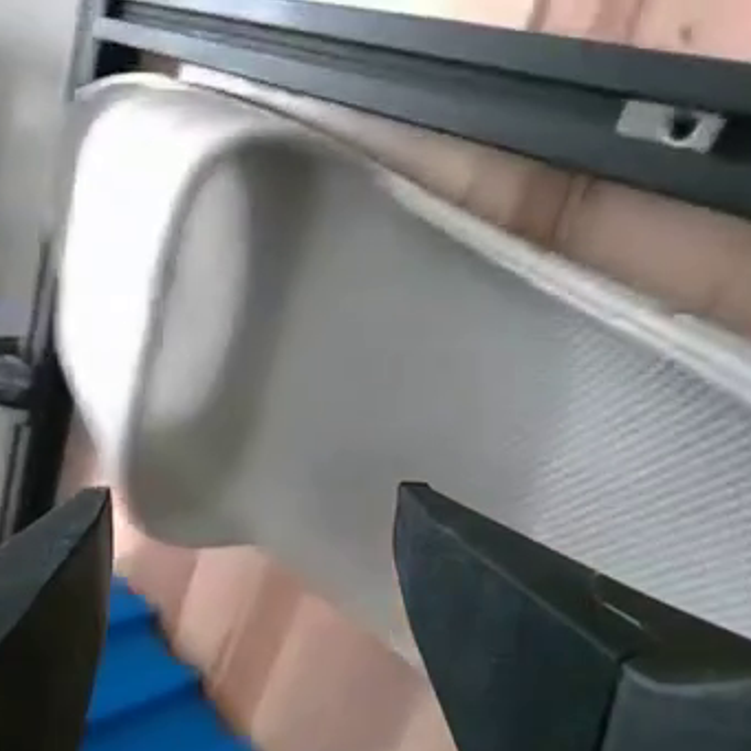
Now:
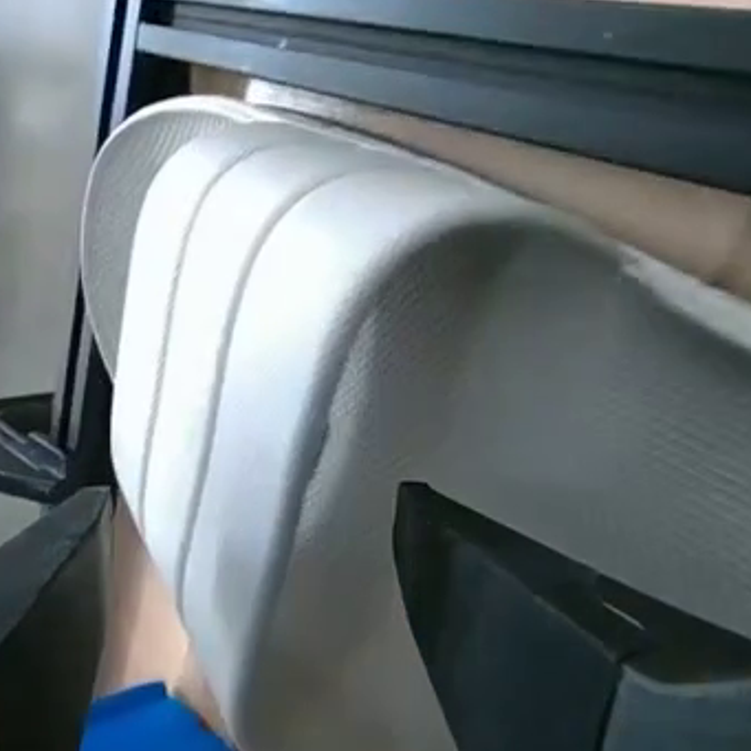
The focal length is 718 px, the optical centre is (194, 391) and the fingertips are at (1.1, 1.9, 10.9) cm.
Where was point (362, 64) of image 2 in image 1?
[253, 52]
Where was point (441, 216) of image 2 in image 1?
[235, 134]
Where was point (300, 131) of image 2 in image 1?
[199, 95]
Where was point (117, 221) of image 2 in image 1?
[67, 182]
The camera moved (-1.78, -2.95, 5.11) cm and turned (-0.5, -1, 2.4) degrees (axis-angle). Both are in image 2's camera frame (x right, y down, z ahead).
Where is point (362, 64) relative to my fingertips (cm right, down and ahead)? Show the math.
Same point in image 1: (253, 52)
Lens distortion: small
Without the rotation = (253, 52) rotated by (0.5, 1, -2.4) degrees = (251, 41)
Parallax in x = 251 − 362 = -111 px
Pixels from centre = 251 − 194 = 57 px
Depth = (focal length × move right − pixels from centre × move ahead) / parallax = (718 × (-1.78) − 57 × 5.11) / (-111) = (-1278.04 − 291.27) / (-111) = -1569.31 / (-111) = 14.1 cm
Right of the camera = (x − centre x) × depth / focal length = (362 − 194) × 14.1 / 718 = 3.3 cm
Down from the camera = (y − centre y) × depth / focal length = (64 − 391) × 14.1 / 718 = -6.4 cm
From the fingertips = (right, down, depth) − fingertips = (3.3, -6.4, 14.1) − (1.1, 1.9, 10.9) = (2.2, -8.3, 3.2) cm
If I closed now, would that point be between the fingertips? no
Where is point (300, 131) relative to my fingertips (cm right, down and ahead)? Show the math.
Same point in image 1: (199, 95)
Lens distortion: small
Without the rotation = (199, 95) rotated by (0.5, 1, -2.4) degrees = (199, 87)
Parallax in x = 199 − 300 = -101 px
Pixels from centre = 199 − 194 = 5 px
Depth = (focal length × move right − pixels from centre × move ahead) / parallax = (718 × (-1.78) − 5 × 5.11) / (-101) = (-1278.04 − 25.55) / (-101) = -1303.59 / (-101) = 12.9 cm
Right of the camera = (x − centre x) × depth / focal length = (300 − 194) × 12.9 / 718 = 1.9 cm
Down from the camera = (y − centre y) × depth / focal length = (131 − 391) × 12.9 / 718 = -4.7 cm
From the fingertips = (right, down, depth) − fingertips = (1.9, -4.7, 12.9) − (1.1, 1.9, 10.9) = (0.8, -6.6, 2.0) cm
If I closed now, would that point be between the fingertips? no
